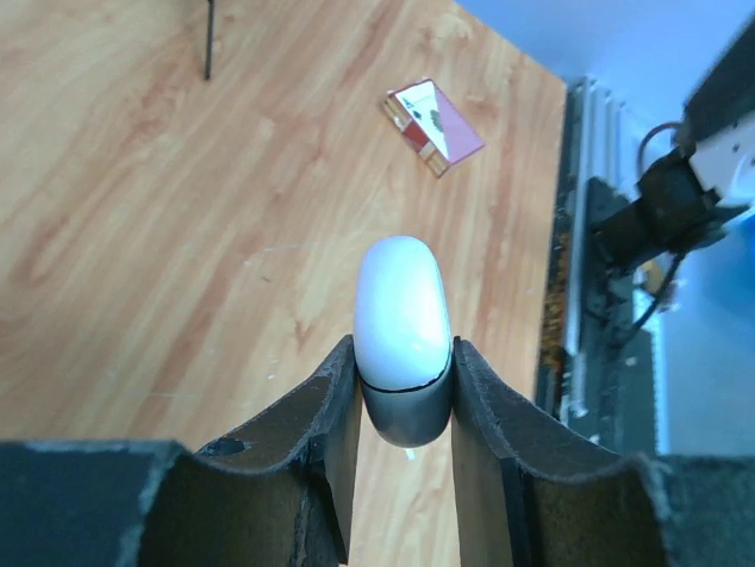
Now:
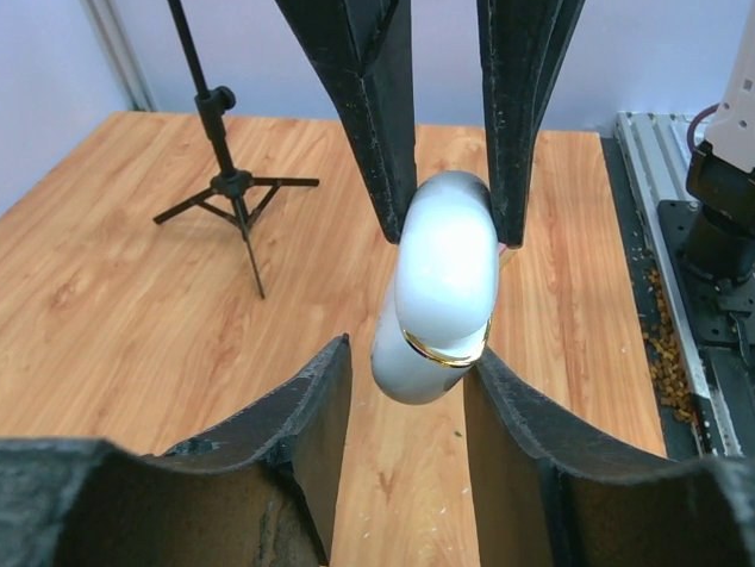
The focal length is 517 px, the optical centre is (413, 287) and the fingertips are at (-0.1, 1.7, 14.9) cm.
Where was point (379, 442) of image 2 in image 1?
[303, 290]
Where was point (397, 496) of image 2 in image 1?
[309, 348]
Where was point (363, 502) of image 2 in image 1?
[274, 345]
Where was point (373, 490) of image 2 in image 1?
[287, 336]
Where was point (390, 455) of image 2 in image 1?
[311, 306]
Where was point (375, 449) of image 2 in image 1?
[298, 297]
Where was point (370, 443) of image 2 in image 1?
[294, 289]
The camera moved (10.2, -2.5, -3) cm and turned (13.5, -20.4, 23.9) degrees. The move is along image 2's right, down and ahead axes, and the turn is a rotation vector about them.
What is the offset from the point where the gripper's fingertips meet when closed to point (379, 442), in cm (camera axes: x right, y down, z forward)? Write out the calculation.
Match in image 1: (303, 290)
Lens distortion: small
Corrected for the turn = (303, 290) rotated by (-13.5, 20.4, -23.9) degrees = (521, 419)
Disparity in x = 521 − 379 = 142 px
Pixels from centre = 521 − 413 = 108 px
Depth = (focal length × move right − pixels from centre × move ahead) / disparity = (517 × 10.2 − 108 × (-3)) / 142 = (5273.4 − (-324)) / 142 = 5597.4 / 142 = 39.4 cm
Right of the camera = (x − centre x) × depth / focal length = (379 − 413) × 39.4 / 517 = -2.6 cm
Down from the camera = (y − centre y) × depth / focal length = (442 − 287) × 39.4 / 517 = 11.8 cm
Offset = (right, down, depth) − fingertips = (-2.6, 11.8, 39.4) − (-0.1, 1.7, 14.9) = (-2.5, 10.1, 24.5) cm
Between the fingers? no
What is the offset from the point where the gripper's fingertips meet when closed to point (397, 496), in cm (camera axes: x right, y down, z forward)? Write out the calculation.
Match in image 1: (309, 348)
Lens distortion: small
Corrected for the turn = (309, 348) rotated by (-13.5, 20.4, -23.9) degrees = (553, 476)
Disparity in x = 553 − 397 = 156 px
Pixels from centre = 553 − 413 = 140 px
Depth = (focal length × move right − pixels from centre × move ahead) / disparity = (517 × 10.2 − 140 × (-3)) / 156 = (5273.4 − (-420)) / 156 = 5693.4 / 156 = 36.5 cm
Right of the camera = (x − centre x) × depth / focal length = (397 − 413) × 36.5 / 517 = -1.1 cm
Down from the camera = (y − centre y) × depth / focal length = (496 − 287) × 36.5 / 517 = 14.8 cm
Offset = (right, down, depth) − fingertips = (-1.1, 14.8, 36.5) − (-0.1, 1.7, 14.9) = (-1.0, 13.1, 21.6) cm
Between the fingers? no
